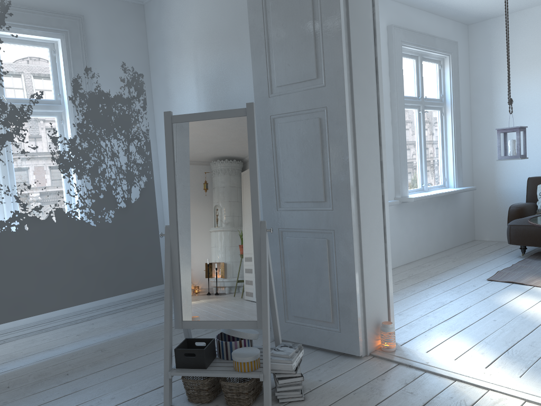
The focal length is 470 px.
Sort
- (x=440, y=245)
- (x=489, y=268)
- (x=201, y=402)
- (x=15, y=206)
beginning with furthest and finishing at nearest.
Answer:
(x=440, y=245) → (x=489, y=268) → (x=15, y=206) → (x=201, y=402)

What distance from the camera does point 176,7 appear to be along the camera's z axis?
390 centimetres

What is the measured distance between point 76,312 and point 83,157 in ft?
4.46

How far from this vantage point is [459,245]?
19.7ft

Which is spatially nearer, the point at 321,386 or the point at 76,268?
the point at 321,386

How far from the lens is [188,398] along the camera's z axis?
2402mm

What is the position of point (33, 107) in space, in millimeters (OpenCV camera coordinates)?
(-1891, -830, 3738)

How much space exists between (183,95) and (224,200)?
1901mm

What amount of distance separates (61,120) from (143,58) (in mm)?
951

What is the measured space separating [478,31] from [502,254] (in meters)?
2.86

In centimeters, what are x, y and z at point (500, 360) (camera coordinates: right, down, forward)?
(129, 83, 262)

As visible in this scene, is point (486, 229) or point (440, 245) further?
point (486, 229)

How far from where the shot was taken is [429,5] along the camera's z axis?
5145 mm

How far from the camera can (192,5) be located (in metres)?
3.73

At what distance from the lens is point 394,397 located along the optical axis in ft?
7.53

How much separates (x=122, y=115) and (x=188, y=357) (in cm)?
206

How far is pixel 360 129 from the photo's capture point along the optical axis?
2715 mm

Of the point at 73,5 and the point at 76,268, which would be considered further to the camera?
the point at 73,5

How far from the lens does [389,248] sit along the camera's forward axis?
2939mm

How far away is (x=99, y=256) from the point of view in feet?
11.5

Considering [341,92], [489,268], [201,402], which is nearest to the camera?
[201,402]

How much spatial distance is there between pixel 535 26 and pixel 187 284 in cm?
532

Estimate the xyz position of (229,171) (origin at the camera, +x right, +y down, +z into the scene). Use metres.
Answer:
(-0.21, -0.21, 2.39)
